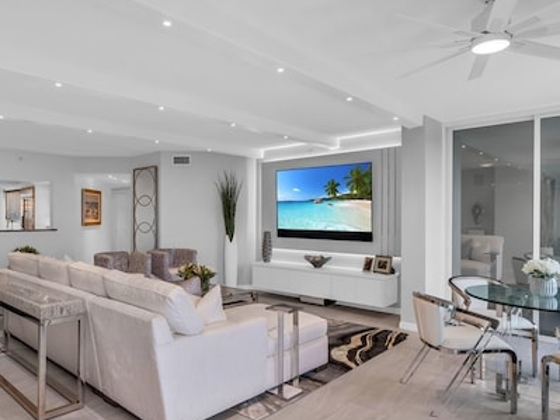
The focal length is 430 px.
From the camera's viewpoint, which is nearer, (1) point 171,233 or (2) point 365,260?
(2) point 365,260

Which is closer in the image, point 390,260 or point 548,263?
point 548,263

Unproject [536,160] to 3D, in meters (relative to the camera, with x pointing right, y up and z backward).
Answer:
(2.95, 0.56, -5.20)

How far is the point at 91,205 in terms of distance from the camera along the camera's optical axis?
30.9 feet

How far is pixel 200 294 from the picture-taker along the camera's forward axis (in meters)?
5.26

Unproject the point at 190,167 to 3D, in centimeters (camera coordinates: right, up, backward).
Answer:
(-171, 79, -793)

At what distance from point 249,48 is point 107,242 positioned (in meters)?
8.33

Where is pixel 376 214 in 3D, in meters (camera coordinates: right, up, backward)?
(1.41, -0.07, -6.46)

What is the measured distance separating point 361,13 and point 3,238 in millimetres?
7548

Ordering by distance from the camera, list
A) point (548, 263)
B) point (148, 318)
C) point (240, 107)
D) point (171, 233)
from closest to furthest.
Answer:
point (148, 318) → point (548, 263) → point (240, 107) → point (171, 233)

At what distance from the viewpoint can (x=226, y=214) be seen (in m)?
7.88

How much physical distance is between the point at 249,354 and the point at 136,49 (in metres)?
2.48

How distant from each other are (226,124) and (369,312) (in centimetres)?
338

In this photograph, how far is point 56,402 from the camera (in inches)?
119

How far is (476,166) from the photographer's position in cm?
565

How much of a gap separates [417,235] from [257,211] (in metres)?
3.48

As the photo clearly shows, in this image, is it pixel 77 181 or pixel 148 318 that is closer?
pixel 148 318

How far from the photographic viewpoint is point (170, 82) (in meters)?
4.11

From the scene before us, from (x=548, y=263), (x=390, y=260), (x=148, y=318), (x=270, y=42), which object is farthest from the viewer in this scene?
(x=390, y=260)

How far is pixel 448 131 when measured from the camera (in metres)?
5.83

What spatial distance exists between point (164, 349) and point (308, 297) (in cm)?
466

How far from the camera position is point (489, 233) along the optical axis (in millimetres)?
5509

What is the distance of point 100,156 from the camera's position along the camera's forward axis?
864 centimetres
